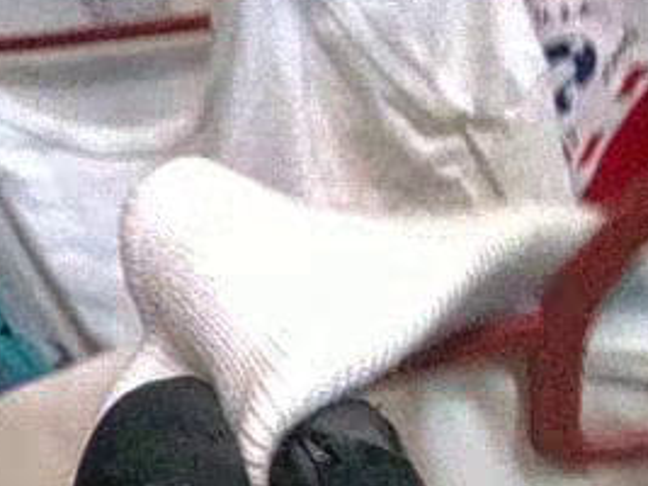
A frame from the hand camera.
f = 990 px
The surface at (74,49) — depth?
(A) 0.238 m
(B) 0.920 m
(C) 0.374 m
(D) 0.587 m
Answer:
(C)
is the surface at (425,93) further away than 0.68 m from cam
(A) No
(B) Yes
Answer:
(A)
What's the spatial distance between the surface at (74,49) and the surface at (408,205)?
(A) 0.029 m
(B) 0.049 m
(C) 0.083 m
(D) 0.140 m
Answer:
(D)
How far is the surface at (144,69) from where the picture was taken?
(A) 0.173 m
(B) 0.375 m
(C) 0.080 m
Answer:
(B)
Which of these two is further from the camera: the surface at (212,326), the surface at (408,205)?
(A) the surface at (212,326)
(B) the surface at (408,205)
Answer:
(B)
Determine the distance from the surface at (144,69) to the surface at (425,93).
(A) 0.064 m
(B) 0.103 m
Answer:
(B)
